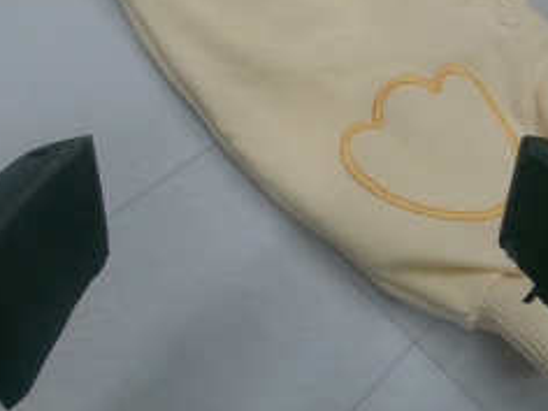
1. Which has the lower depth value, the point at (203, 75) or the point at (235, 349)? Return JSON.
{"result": "point at (235, 349)"}
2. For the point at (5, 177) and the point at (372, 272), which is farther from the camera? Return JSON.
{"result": "point at (372, 272)"}
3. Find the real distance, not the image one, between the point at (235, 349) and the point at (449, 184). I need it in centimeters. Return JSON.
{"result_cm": 8.3}
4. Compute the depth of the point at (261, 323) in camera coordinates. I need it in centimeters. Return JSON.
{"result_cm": 14.6}
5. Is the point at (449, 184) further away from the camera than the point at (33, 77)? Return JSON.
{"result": false}
